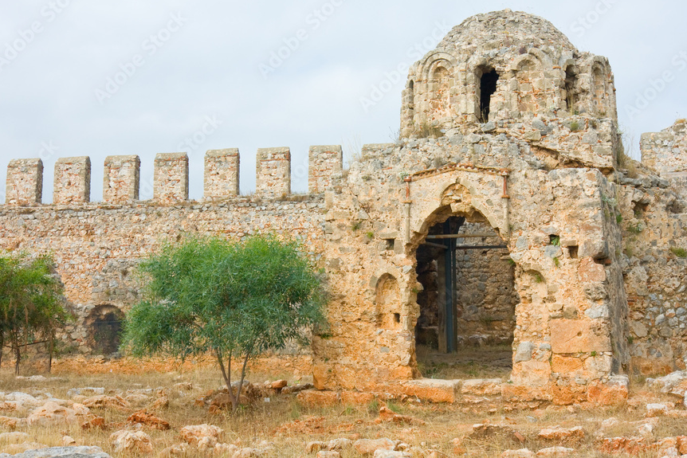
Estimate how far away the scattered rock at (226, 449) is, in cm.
929.7
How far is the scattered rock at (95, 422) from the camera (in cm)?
1081.6
